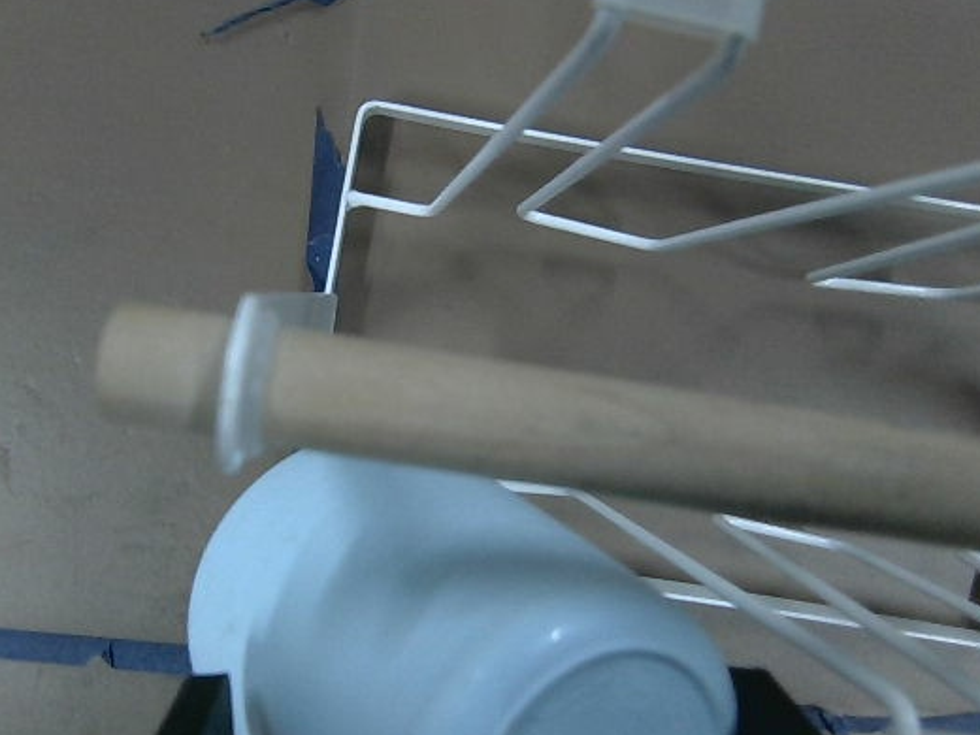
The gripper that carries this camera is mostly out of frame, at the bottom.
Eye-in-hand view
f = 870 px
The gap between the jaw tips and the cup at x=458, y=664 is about 56 millimeters.
